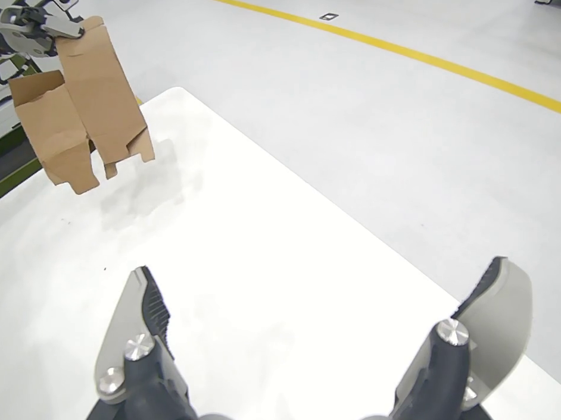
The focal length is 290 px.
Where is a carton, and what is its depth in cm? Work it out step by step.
Pixel: (86, 104)
Edges: (25, 132), (129, 86)
Size in the image = sqrt((129 - 25)**2 + (132 - 86)**2) = 114 px
Physical size ~ 15.3 cm
Depth = focal length * physical size / size in the image = 290 * 15.3 / 114 = 38.9 cm
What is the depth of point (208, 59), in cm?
187.4
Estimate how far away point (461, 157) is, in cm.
125.2
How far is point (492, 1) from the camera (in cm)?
206.6
